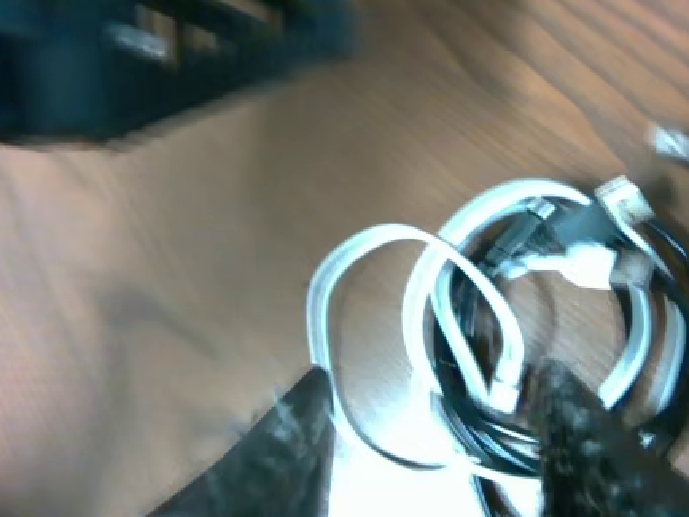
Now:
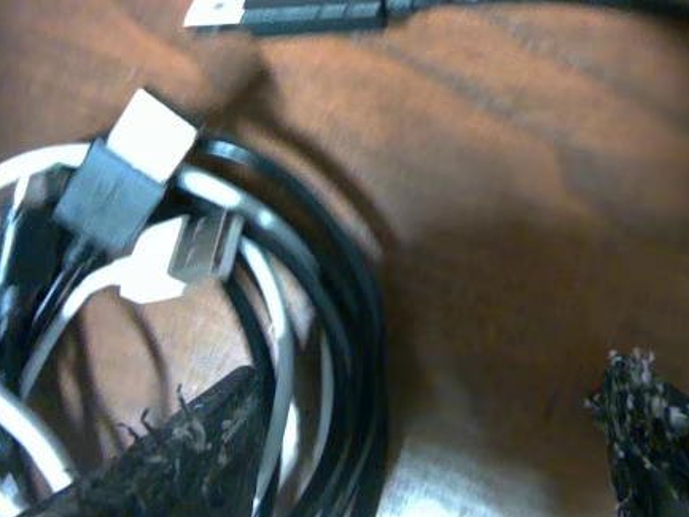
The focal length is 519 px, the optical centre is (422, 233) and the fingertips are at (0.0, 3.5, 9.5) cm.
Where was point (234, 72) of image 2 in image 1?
[651, 180]
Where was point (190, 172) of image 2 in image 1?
[628, 228]
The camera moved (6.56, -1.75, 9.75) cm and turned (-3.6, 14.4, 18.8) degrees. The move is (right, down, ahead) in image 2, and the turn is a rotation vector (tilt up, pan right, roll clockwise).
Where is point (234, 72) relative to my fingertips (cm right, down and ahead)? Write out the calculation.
In image 1: (651, 180)
Lens distortion: small
Corrected for the turn = (651, 180) rotated by (3.6, -14.4, -18.8) degrees = (480, 105)
Parallax in x = 480 - 234 = 246 px
Pixels from centre = 480 - 422 = 58 px
Depth = (focal length · move right - pixels from centre · move ahead) / parallax = (519 · 6.56 - 58 · 9.75) / 246 = (3404.64 - 565.5) / 246 = 2839.14 / 246 = 11.5 cm
Right of the camera = (x - centre x) · depth / focal length = (234 - 422) · 11.5 / 519 = -4.2 cm
Down from the camera = (y - centre y) · depth / focal length = (72 - 233) · 11.5 / 519 = -3.6 cm
From the fingertips = (right, down, depth) - fingertips = (-4.2, -3.6, 11.5) - (0.0, 3.5, 9.5) = (-4.2, -7.1, 2.0) cm
Between the fingers? no
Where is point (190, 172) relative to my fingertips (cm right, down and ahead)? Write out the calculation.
In image 1: (628, 228)
Lens distortion: small
Corrected for the turn = (628, 228) rotated by (3.6, -14.4, -18.8) degrees = (474, 155)
Parallax in x = 474 - 190 = 284 px
Pixels from centre = 474 - 422 = 52 px
Depth = (focal length · move right - pixels from centre · move ahead) / parallax = (519 · 6.56 - 52 · 9.75) / 284 = (3404.64 - 507) / 284 = 2897.64 / 284 = 10.2 cm
Right of the camera = (x - centre x) · depth / focal length = (190 - 422) · 10.2 / 519 = -4.6 cm
Down from the camera = (y - centre y) · depth / focal length = (172 - 233) · 10.2 / 519 = -1.2 cm
From the fingertips = (right, down, depth) - fingertips = (-4.6, -1.2, 10.2) - (0.0, 3.5, 9.5) = (-4.6, -4.7, 0.7) cm
Between the fingers? no
